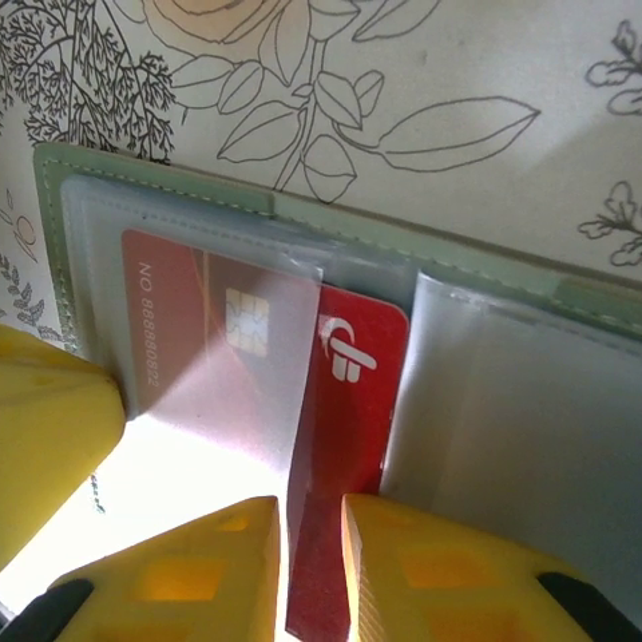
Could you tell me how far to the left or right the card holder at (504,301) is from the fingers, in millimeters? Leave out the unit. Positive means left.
-24

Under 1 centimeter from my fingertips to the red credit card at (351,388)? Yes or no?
no

